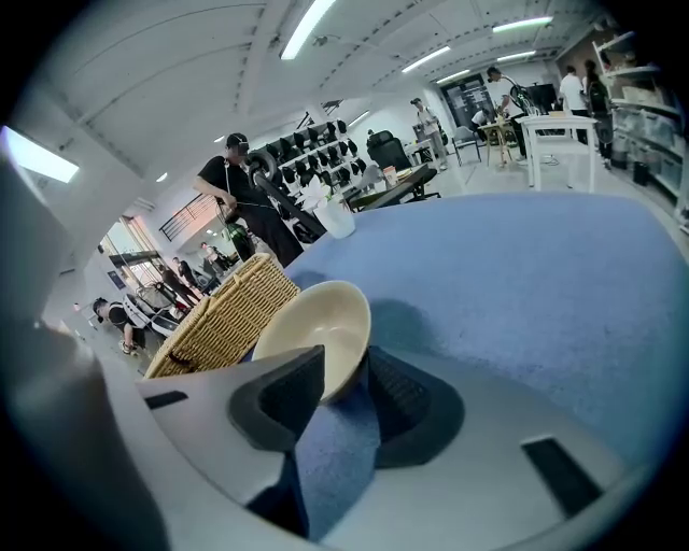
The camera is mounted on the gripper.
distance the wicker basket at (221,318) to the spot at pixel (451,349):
28.0 cm
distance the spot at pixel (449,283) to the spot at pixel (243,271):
36.3 cm
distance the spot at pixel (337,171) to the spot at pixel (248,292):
315.6 cm
